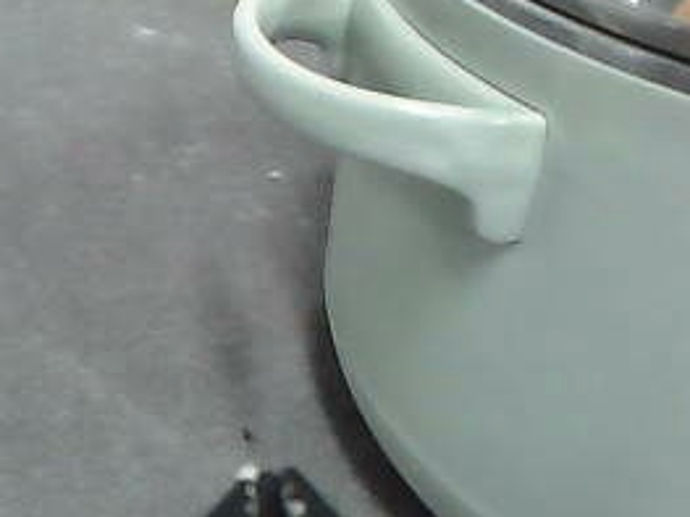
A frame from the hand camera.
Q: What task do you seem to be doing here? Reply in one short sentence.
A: I seem to be moving my gripper near a pale green pot, perhaps to handle it.
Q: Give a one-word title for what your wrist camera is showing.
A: Cookware
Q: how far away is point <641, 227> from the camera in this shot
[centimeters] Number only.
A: 18.9
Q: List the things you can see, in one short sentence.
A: I can see a pale green pot with a handle, part of its dark rim, a grey surface and the dark tips of my gripper.
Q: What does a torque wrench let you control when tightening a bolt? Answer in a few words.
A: How much torque is applied
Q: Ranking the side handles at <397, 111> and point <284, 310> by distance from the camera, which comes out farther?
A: point <284, 310>
